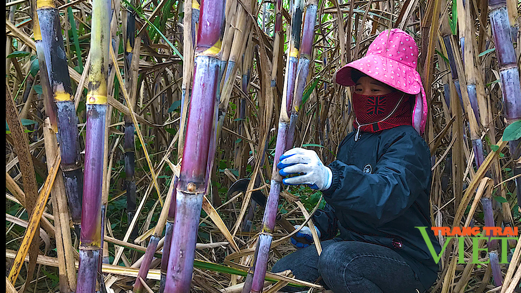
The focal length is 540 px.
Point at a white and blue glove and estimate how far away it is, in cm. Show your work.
Position in the image: (305, 167)
Edge pixels: (280, 158), (331, 181)
Span in pixels = sqrt((331 - 280)^2 + (181 - 158)^2) = 56 px
Real span: about 12.6 cm
Distance from the camera = focal length * real span / span in pixels = 540 * 12.6 / 56 = 121.5 cm
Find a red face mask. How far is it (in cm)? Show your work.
Position in the image: (381, 111)
Edge pixels: (355, 114), (411, 107)
Span in pixels = sqrt((411 - 355)^2 + (114 - 107)^2) = 56 px
Real span: about 16.9 cm
Distance from the camera = focal length * real span / span in pixels = 540 * 16.9 / 56 = 163.0 cm
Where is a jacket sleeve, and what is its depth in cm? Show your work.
Position in the image: (384, 181)
Edge pixels: (333, 206), (429, 156)
Span in pixels = sqrt((429 - 333)^2 + (206 - 156)^2) = 108 px
Real span: about 27.7 cm
Distance from the camera = focal length * real span / span in pixels = 540 * 27.7 / 108 = 138.5 cm
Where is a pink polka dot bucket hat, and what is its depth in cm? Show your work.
Position in the image: (392, 69)
Edge pixels: (369, 46), (426, 106)
Span in pixels = sqrt((426 - 369)^2 + (106 - 46)^2) = 83 px
Real span: about 24.3 cm
Distance from the camera = focal length * real span / span in pixels = 540 * 24.3 / 83 = 158.1 cm
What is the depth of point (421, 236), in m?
1.574
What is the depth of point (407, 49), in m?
1.613
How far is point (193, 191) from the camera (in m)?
0.864
